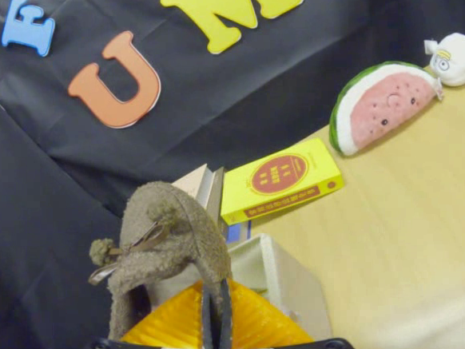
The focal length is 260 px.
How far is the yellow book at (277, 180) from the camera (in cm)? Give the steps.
Actual span ≈ 27.3 cm
Endpoints: (221, 201), (334, 160)
Apparent span = √((334 − 221)² + (201 − 160)²) = 120 px
Distance from the camera = focal length × actual span / apparent span = 260 × 27.3 / 120 = 59.1 cm
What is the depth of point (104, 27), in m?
0.684
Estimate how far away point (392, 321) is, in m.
0.227
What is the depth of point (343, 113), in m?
0.525
